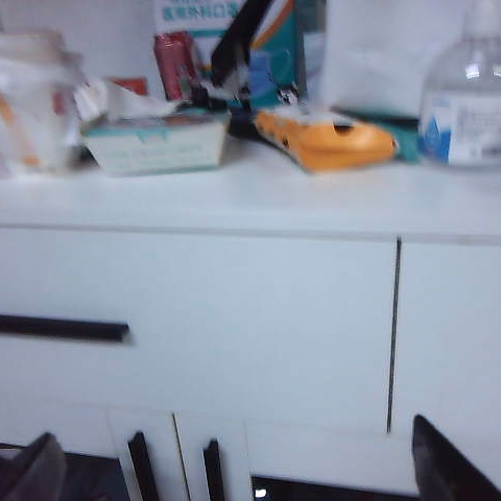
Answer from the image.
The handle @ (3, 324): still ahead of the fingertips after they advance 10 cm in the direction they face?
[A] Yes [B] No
A
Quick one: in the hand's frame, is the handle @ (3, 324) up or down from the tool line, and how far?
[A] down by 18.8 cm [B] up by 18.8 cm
A
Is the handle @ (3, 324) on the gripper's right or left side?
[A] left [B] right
A
